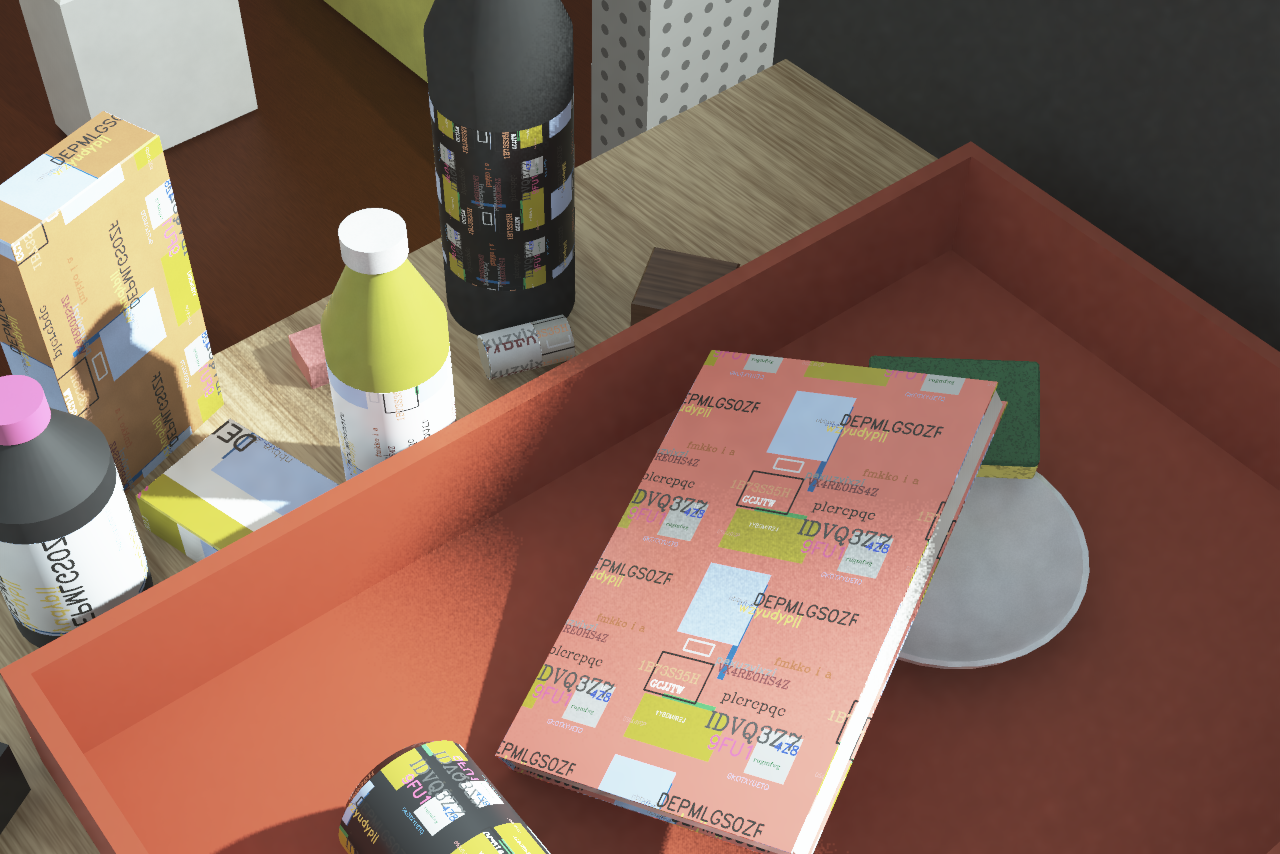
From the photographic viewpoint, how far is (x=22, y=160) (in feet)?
7.497

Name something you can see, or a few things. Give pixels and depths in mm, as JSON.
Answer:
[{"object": "battery", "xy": [526, 347], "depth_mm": 910}, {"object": "block", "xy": [310, 355], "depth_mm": 909}]

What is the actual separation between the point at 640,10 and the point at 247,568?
1.060 metres

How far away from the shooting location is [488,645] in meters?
0.799

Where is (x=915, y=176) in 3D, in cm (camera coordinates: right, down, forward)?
(15.8, -14.3, 93.6)

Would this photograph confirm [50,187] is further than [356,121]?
No

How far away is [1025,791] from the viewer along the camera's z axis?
75.2 cm

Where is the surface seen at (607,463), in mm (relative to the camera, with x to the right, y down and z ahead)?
(-17, 20, 880)

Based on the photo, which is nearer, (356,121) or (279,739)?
(279,739)

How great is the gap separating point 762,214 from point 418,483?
336mm

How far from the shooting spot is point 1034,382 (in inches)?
32.64

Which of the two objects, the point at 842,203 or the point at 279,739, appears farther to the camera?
the point at 842,203

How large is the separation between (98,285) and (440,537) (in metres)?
0.207

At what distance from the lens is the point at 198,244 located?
7.141ft

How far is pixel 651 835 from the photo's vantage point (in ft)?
2.404

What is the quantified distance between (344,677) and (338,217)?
4.969 ft

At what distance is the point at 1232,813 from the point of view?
2.451ft

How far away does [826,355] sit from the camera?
0.939m
